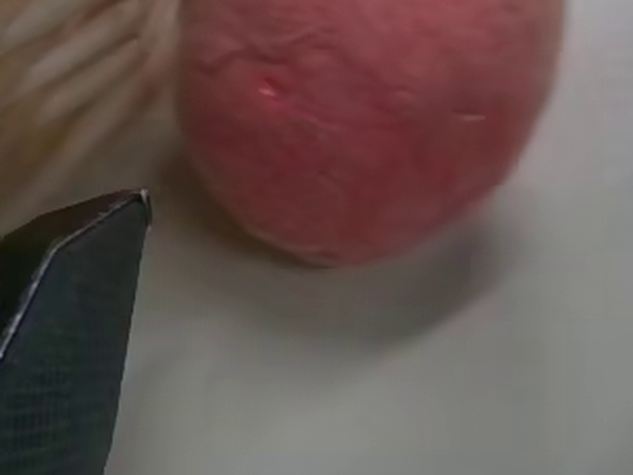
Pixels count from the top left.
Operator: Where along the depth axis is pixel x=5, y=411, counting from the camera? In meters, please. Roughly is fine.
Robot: 0.06 m
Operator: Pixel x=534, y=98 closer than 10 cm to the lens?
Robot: no
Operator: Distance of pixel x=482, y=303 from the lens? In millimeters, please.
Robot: 149 mm
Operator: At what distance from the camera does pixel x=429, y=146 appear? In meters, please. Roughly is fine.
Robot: 0.12 m
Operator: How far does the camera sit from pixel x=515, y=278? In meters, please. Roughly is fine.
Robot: 0.15 m
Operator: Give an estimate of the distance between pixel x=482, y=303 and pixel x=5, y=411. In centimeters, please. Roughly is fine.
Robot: 10 cm
